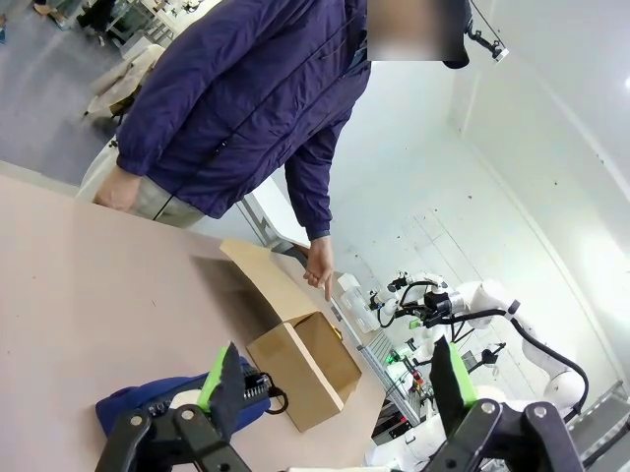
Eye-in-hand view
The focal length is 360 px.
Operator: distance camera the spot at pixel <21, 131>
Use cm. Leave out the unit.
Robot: 126.4
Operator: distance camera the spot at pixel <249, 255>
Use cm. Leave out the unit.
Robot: 71.2
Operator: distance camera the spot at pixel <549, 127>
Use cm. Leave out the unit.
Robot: 206.7
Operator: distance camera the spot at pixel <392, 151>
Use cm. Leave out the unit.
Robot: 348.2
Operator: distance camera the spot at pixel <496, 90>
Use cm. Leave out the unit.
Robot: 237.7
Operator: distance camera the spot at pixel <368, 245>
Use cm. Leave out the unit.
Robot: 359.0
